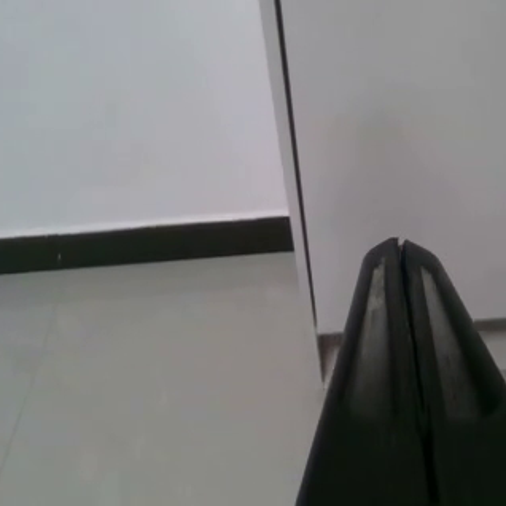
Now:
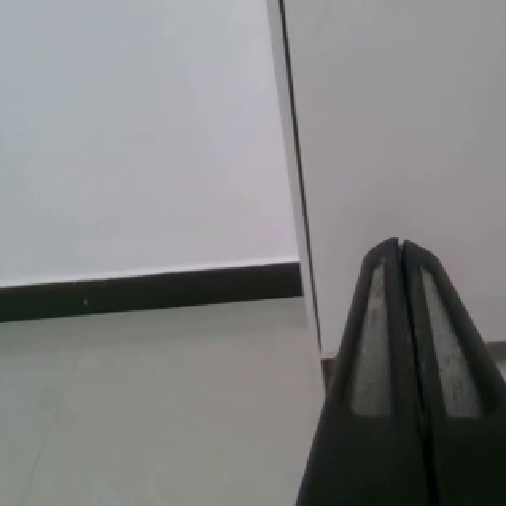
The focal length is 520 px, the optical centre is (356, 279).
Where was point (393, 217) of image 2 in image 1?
[402, 189]
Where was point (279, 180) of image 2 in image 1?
[268, 126]
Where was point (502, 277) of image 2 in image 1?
out of view
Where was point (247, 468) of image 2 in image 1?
[237, 443]
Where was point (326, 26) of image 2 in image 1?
out of view
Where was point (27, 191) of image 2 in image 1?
out of view
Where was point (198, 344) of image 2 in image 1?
[183, 305]
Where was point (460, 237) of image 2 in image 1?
[477, 212]
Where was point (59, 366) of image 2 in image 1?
[34, 328]
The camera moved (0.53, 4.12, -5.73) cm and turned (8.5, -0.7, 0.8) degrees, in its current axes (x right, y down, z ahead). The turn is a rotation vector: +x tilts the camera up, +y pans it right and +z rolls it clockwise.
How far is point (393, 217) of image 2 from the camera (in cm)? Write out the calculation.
In image 1: (402, 189)
Lens distortion: small
With the camera's turn undone = (402, 189) rotated by (-8.5, 0.7, -0.8) degrees = (407, 266)
Parallax in y = 266 - 217 = 49 px
Pixels from centre = 266 - 279 = -13 px
Depth = (focal length * move down - pixels from centre * move ahead) / parallax = (520 * 4.12 - (-13) * (-5.73)) / 49 = (2142.4 - 74.49) / 49 = 2067.91 / 49 = 42.2 cm
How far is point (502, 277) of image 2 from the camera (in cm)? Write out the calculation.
In image 1: out of view, so can't triangulate
Depth by eye ~ 47.7 cm
